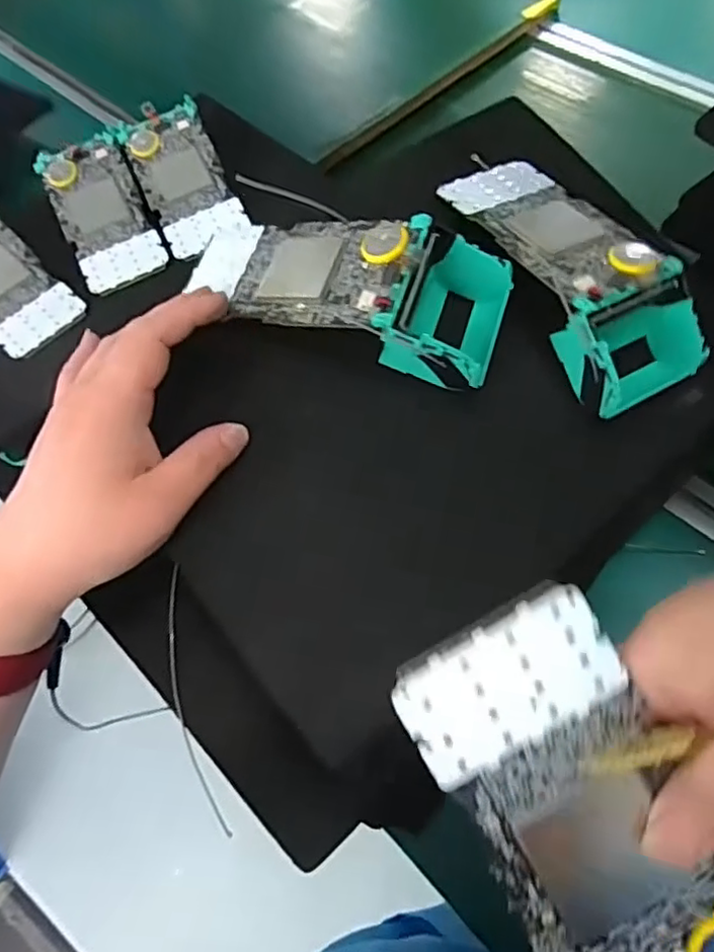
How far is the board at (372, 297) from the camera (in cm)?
32.7
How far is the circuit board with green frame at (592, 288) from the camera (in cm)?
35.1
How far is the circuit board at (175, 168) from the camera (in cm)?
51.4
